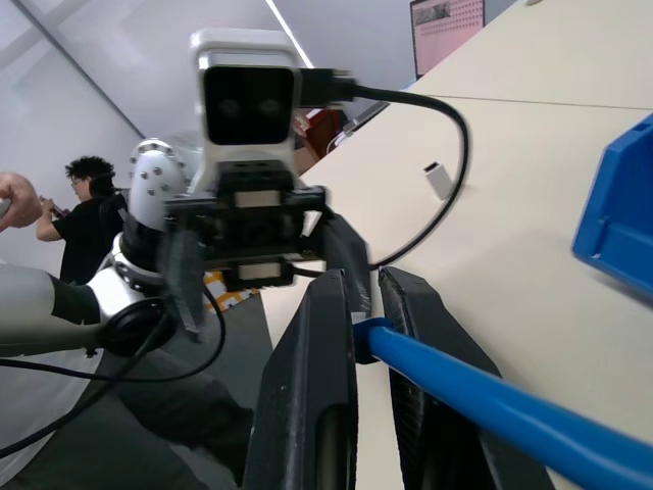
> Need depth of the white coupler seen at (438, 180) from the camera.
I'd say 0.389 m.
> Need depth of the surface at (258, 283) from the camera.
I'd say 0.213 m.
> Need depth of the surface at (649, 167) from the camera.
I'd say 0.206 m.
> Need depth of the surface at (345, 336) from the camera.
I'd say 0.068 m.
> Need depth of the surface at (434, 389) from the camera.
I'd say 0.058 m.
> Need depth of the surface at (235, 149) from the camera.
I'd say 0.186 m.
